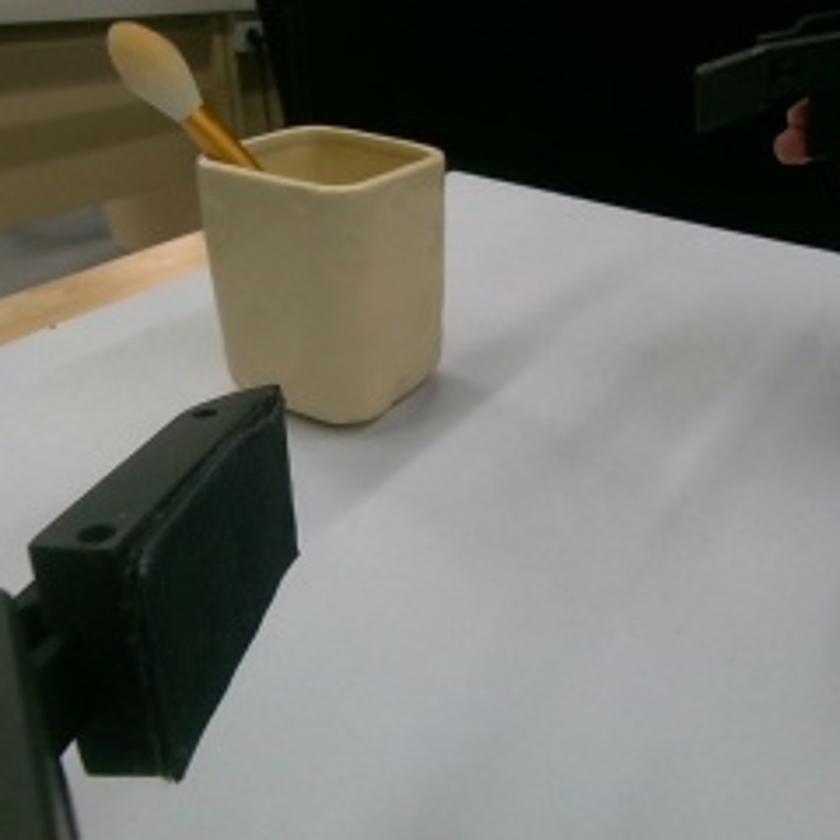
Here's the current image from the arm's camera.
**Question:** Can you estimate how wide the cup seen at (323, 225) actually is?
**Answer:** around 9.8 cm

